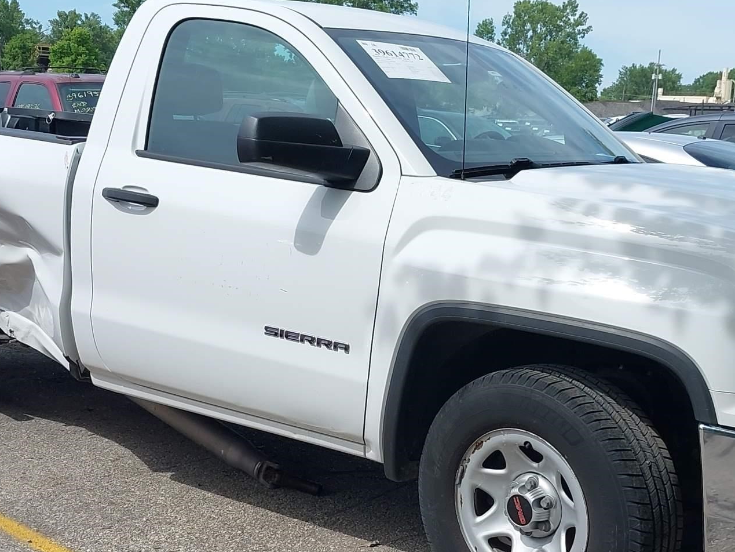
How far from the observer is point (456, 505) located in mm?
4050

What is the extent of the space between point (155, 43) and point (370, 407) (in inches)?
73.0

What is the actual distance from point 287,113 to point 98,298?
4.10ft

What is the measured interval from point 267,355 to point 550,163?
1.29 meters

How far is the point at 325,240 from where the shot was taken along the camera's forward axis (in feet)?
14.1

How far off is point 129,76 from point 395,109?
4.25 ft

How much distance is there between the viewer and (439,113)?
4.55 m

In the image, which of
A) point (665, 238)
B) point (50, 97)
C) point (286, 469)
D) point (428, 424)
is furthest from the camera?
point (50, 97)

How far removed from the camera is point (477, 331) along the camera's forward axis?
409 cm

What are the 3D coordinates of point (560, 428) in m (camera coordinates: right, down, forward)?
(0.59, 0.47, 3.70)

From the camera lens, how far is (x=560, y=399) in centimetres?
372

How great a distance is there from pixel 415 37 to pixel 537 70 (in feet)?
2.68

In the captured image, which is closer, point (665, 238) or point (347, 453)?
point (665, 238)

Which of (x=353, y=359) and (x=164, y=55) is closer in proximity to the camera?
(x=353, y=359)

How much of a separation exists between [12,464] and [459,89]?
108 inches

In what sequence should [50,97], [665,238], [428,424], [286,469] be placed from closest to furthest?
[665,238]
[428,424]
[286,469]
[50,97]

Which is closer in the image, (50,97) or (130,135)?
(130,135)

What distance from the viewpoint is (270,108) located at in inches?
185

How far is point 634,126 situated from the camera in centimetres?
1366

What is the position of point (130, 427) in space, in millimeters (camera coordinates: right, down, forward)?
(-1237, 787, 6344)

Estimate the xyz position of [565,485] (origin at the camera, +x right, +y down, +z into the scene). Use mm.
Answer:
(621, 656, 3784)

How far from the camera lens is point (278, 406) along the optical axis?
4.50 meters

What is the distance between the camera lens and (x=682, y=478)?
3857mm
